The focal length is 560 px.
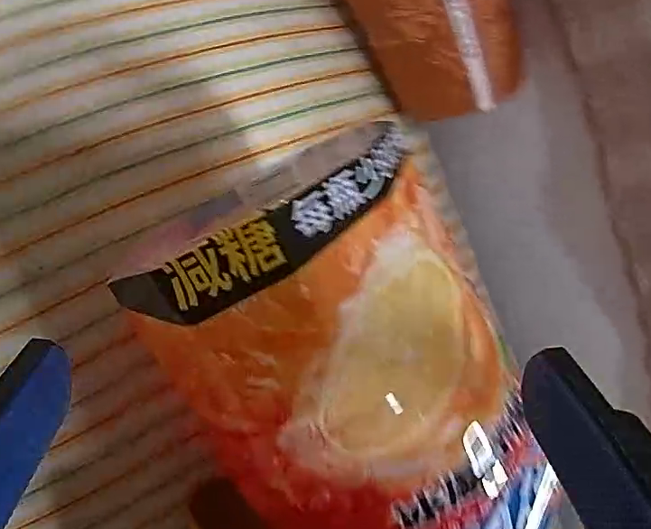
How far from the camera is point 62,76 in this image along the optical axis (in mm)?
132

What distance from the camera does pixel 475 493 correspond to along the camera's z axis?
108mm

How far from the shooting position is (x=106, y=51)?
13.9 centimetres

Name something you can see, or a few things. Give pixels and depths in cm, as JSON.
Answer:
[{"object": "orange bottle", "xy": [334, 345], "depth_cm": 9.7}]

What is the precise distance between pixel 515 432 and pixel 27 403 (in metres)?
0.100

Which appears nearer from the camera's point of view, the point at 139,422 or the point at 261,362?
the point at 261,362

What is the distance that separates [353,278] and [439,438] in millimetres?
37

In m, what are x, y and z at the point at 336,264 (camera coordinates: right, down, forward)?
(0.002, 0.000, 0.095)

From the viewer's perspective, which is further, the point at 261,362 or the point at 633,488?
the point at 261,362

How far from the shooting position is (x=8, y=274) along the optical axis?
4.96 inches

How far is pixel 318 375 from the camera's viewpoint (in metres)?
0.098

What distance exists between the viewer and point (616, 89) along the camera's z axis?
16.5 cm

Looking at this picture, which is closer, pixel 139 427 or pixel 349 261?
pixel 349 261

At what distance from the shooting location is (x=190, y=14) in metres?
0.154

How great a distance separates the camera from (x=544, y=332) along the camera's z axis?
0.802 ft

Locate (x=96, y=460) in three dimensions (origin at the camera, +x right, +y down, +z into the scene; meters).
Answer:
(-0.062, 0.056, 0.139)

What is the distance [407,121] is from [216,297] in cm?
14.0

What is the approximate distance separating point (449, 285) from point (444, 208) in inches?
5.17
